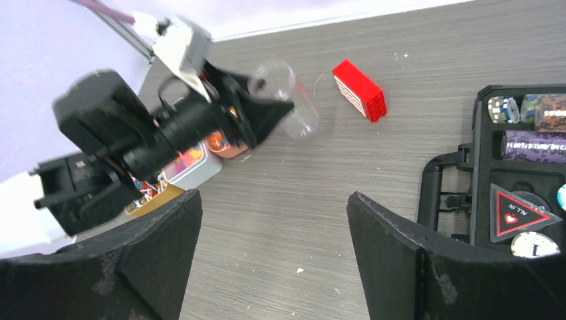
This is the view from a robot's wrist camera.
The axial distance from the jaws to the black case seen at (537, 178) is 12.0 cm.
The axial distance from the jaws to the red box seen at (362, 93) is 29.5 cm.
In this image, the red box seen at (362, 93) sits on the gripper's right.
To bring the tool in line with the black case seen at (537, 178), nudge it right.
